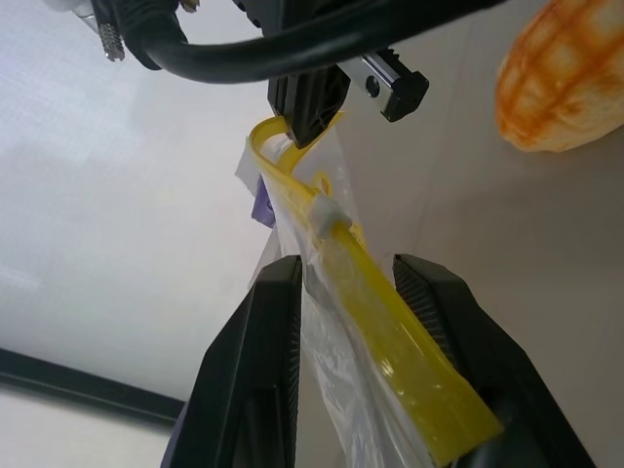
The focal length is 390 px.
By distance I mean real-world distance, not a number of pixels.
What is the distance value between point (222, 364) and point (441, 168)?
25.1 cm

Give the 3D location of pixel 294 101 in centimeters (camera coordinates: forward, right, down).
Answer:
(15.1, -0.7, -5.2)

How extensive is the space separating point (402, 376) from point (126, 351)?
2.753 ft

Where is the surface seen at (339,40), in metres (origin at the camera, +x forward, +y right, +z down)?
(0.072, 0.005, -0.037)

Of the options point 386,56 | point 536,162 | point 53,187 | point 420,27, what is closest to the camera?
point 420,27

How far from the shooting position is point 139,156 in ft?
2.500

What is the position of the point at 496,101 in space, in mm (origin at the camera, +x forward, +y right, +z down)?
(208, 101, -73)

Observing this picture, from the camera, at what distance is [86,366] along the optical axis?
75.9 cm

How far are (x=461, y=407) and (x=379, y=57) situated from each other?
0.313 feet

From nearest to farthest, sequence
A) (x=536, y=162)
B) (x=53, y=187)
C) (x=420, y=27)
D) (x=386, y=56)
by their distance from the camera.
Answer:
(x=420, y=27) → (x=386, y=56) → (x=536, y=162) → (x=53, y=187)

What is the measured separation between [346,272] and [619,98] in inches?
5.85

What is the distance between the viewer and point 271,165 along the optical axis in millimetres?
156

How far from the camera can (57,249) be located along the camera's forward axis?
28.88 inches

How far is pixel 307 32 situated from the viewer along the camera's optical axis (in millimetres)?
74

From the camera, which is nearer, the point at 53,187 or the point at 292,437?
the point at 292,437

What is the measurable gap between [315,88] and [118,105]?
0.732m

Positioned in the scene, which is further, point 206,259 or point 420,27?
point 206,259

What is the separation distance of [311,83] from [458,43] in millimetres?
263

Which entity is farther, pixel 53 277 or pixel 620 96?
pixel 53 277

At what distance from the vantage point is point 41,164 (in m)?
0.714

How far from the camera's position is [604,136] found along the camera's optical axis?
16.7 cm

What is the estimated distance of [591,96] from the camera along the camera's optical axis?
0.158m

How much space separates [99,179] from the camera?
0.744 m
